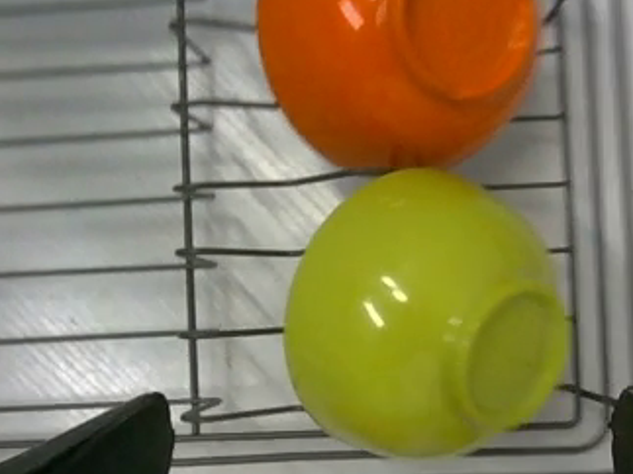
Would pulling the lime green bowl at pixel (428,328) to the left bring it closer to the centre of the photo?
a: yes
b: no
a
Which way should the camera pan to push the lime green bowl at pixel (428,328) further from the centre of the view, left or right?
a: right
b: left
b
